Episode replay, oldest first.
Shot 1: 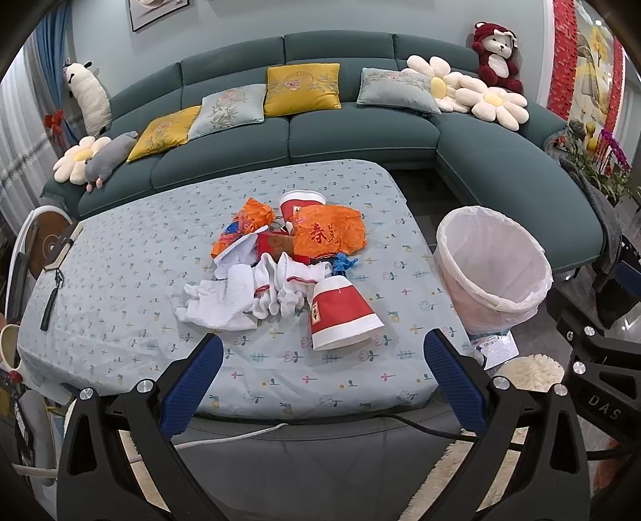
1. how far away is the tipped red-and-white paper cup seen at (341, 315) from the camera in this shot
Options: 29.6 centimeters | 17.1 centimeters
29.6 centimeters
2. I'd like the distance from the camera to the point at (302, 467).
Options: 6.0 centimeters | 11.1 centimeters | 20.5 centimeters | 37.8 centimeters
20.5 centimeters
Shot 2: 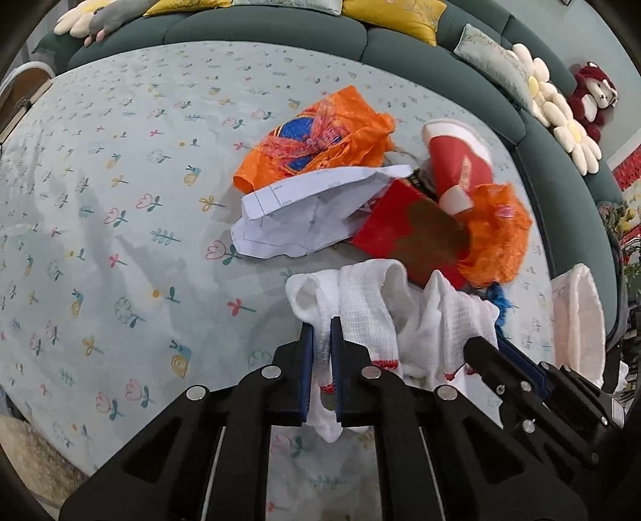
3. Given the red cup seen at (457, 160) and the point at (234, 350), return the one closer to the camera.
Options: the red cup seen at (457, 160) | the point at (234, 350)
the point at (234, 350)
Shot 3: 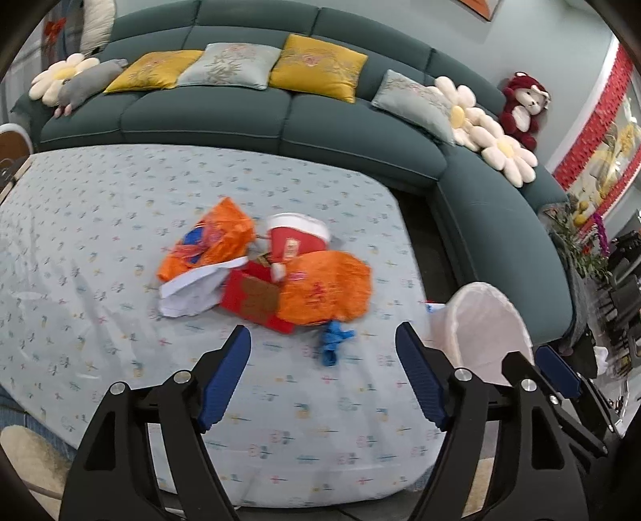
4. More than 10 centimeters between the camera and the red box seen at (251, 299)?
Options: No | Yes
Yes
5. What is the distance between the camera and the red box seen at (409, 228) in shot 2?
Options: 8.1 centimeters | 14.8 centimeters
14.8 centimeters
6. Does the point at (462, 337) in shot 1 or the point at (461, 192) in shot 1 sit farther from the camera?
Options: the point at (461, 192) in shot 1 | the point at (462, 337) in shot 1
the point at (461, 192) in shot 1
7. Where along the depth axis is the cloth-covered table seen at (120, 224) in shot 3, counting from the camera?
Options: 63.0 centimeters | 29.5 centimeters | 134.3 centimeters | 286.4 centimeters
29.5 centimeters
